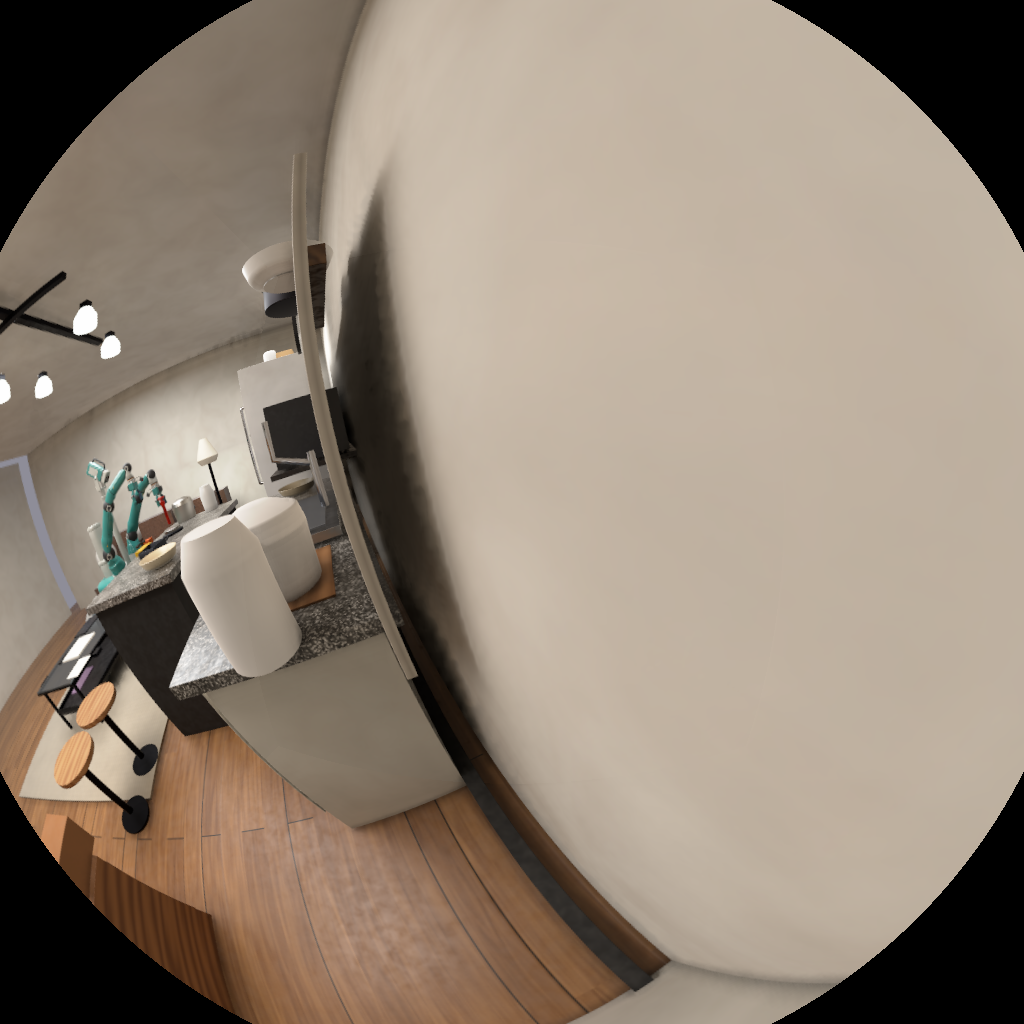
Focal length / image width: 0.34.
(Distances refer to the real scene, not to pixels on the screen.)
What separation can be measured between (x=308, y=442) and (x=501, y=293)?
1857 mm

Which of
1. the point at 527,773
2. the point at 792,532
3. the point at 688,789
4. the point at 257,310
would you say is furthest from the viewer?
the point at 257,310

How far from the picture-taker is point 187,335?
2.209m

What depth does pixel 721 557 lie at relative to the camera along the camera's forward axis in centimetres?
11.7

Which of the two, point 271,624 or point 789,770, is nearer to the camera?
point 789,770

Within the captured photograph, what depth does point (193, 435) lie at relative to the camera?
3.183 m

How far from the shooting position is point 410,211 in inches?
10.17

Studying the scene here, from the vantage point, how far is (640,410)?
0.132 m

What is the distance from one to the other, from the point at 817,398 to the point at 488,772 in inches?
56.81

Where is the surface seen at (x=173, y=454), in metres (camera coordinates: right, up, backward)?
(-4.620, 0.785, -3.062)

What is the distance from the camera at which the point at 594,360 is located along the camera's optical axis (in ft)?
0.472

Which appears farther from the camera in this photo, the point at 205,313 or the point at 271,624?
the point at 205,313

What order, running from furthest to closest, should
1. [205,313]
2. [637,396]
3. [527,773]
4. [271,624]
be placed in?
[205,313] > [527,773] > [271,624] > [637,396]

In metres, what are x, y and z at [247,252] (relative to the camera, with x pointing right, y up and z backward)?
(-1.905, 1.869, -1.459)

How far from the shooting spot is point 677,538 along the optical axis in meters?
0.135

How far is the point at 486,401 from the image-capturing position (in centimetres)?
24.8

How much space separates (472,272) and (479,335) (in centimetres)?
4.9

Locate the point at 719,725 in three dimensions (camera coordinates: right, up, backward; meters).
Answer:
(0.106, -0.110, -0.131)

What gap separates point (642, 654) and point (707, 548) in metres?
0.086

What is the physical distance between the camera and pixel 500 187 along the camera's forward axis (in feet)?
0.469

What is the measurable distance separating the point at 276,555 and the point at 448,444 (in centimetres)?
59.1

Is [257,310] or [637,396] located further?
[257,310]

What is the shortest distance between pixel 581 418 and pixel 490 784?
1.363 metres
